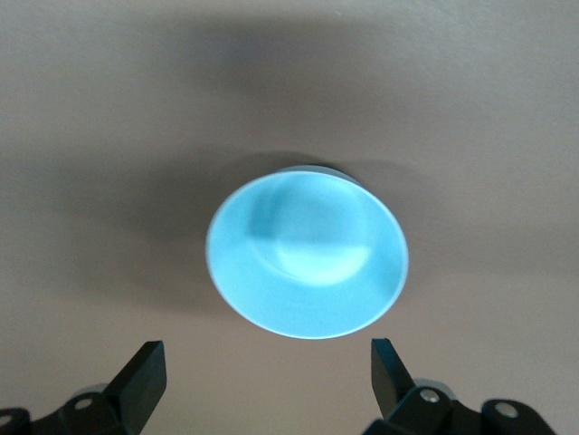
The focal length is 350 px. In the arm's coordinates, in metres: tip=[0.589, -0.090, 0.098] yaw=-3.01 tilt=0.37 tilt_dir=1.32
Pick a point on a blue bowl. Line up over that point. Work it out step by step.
Blue bowl: at (308, 251)
Spot straight below the gripper: (294, 241)
Gap right in the image ≈ 0.010 m
Gap up in the image ≈ -0.007 m
Image right, in the arm's axes = (cos(yaw), sin(yaw)) = (cos(-3.01), sin(-3.01)) = (-0.991, -0.131)
Image up, in the arm's axes = (-sin(yaw), cos(yaw)) = (0.131, -0.991)
Move = gap right × image right + gap up × image up = 0.010 × (-0.991, -0.131) + (-0.007) × (0.131, -0.991) = (-0.011, 0.006) m
New position = tip + move = (0.589, -0.090) + (-0.011, 0.006) = (0.578, -0.084) m
Length of the move = √((-0.011)² + 0.006²) = 0.013 m
Already lined up (within 0.02 m)? 0.013 < 0.02, so yes
